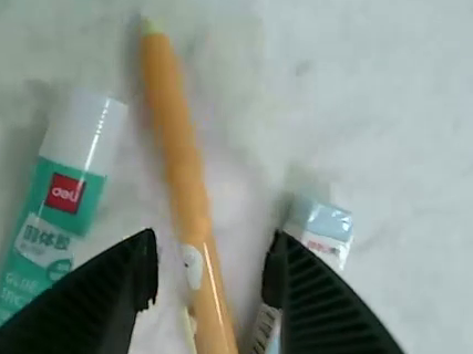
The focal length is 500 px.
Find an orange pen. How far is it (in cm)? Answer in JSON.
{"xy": [187, 220], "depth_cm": 15.3}
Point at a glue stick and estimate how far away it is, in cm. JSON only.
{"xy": [55, 220], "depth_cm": 13.5}
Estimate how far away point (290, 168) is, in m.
0.167
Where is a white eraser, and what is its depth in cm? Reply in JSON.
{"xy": [327, 225], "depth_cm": 15.8}
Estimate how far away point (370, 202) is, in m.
0.173
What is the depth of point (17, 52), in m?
0.149
